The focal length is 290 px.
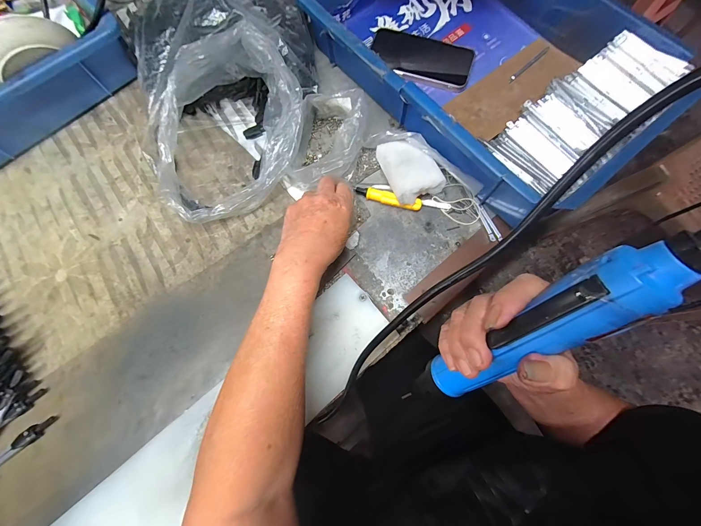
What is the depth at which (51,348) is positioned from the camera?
0.332m

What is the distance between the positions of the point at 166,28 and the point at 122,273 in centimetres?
31.2

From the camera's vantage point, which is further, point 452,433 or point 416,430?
point 416,430

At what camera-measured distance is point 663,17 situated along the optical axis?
105.8 centimetres

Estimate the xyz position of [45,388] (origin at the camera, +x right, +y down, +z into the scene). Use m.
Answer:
(-0.333, 0.136, 0.321)

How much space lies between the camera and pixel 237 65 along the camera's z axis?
36.4 cm

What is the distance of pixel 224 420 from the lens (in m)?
0.212

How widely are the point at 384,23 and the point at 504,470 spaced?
57.0 cm

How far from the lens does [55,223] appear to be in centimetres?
37.2

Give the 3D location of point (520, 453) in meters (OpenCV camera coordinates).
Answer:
(0.141, 0.158, 0.245)

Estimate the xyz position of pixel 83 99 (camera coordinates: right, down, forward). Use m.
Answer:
(-0.355, -0.217, 0.392)

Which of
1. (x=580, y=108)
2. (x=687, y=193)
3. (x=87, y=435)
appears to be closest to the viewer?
(x=87, y=435)

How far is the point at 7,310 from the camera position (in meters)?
0.344

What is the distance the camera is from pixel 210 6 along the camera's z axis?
32.7 centimetres

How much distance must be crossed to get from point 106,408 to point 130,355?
0.182 feet

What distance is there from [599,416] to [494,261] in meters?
0.789

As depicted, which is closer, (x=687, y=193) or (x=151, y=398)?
(x=151, y=398)

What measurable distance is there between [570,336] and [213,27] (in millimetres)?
442

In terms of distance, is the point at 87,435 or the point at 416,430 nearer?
the point at 87,435

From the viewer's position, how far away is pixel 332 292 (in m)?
0.338

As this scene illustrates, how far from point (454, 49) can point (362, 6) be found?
0.492ft

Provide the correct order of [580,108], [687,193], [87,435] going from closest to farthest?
[87,435] → [580,108] → [687,193]

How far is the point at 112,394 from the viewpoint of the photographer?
318mm
